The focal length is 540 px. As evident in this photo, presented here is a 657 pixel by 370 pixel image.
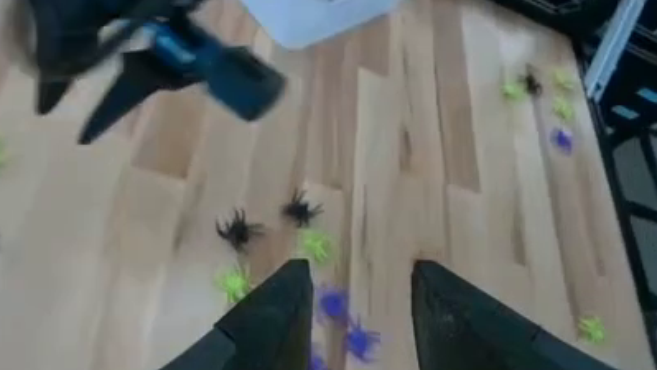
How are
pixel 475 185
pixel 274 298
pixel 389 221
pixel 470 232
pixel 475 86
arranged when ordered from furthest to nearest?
pixel 475 86
pixel 475 185
pixel 470 232
pixel 389 221
pixel 274 298

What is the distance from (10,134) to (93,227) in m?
0.084

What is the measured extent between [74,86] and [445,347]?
1.212 ft

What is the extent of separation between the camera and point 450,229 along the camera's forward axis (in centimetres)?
46.9

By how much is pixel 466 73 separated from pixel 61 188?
43.0 centimetres

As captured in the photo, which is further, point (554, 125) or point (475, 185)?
point (554, 125)

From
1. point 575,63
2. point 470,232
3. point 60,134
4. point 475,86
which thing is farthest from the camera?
point 575,63

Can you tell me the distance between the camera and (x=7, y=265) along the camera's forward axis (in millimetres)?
305

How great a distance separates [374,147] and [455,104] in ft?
0.424

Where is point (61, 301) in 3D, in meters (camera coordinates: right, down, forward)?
(-0.157, 0.069, 0.309)

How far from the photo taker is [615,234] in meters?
0.566

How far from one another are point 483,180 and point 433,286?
44.8 cm

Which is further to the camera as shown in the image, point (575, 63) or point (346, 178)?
point (575, 63)

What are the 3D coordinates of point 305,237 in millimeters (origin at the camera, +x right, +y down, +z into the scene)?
(-18, 40, 401)

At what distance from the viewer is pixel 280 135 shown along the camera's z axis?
17.28 inches

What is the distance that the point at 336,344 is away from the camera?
0.370 m

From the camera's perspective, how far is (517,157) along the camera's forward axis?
1.834 feet

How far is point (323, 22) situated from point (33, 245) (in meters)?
0.297

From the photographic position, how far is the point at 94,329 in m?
0.309

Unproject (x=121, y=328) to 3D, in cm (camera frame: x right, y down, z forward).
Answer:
(-12.5, 8.6, 31.5)

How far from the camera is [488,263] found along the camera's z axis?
46.9cm

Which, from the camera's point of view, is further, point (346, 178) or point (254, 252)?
point (346, 178)

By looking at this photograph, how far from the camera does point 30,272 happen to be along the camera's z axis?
0.309 meters
